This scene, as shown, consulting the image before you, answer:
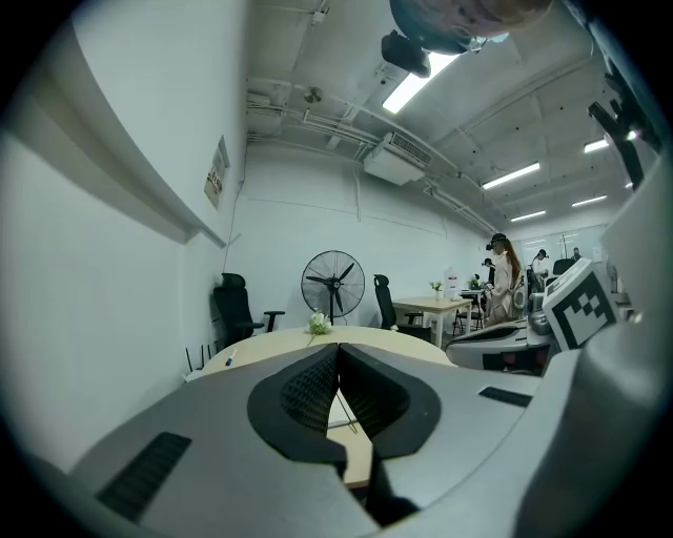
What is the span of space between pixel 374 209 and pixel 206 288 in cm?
268.4

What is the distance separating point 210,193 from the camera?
1.055 metres

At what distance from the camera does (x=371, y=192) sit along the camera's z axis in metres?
2.719

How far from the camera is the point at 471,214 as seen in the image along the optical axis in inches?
142.63

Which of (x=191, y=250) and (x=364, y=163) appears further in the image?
(x=364, y=163)

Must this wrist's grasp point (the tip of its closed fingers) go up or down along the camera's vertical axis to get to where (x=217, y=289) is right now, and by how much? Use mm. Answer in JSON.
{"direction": "down", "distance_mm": 175}

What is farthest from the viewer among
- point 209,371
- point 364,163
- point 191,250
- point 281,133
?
point 364,163

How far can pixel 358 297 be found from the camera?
6.458ft

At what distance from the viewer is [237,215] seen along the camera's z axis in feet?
5.784

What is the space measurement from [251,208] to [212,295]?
3.867 feet

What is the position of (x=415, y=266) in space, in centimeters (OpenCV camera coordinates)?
(158.9, 2.5, 297.5)

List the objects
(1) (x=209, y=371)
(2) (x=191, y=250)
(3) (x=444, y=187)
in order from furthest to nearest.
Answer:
(3) (x=444, y=187) > (2) (x=191, y=250) > (1) (x=209, y=371)

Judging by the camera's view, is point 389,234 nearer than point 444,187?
Yes

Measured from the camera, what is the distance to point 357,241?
2474 mm

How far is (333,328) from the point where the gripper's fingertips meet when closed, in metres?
1.042

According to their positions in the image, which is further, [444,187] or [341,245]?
[444,187]

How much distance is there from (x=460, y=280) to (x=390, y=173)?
11.219 feet

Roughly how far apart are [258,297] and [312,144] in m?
2.478

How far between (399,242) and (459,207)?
2.185 meters

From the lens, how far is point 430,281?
123.25 inches

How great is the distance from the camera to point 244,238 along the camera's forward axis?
1791 millimetres

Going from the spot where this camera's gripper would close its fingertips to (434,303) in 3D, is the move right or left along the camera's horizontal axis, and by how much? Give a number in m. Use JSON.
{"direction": "right", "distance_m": 1.416}

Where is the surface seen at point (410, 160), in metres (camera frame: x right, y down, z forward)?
(1.213, -1.722, 2.176)

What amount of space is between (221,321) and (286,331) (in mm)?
1053

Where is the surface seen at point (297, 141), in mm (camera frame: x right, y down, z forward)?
(-622, -1960, 2089)

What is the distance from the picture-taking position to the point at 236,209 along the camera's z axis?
5.778 feet

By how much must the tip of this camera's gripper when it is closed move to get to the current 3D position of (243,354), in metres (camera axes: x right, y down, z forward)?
(-0.421, 0.346, 0.480)
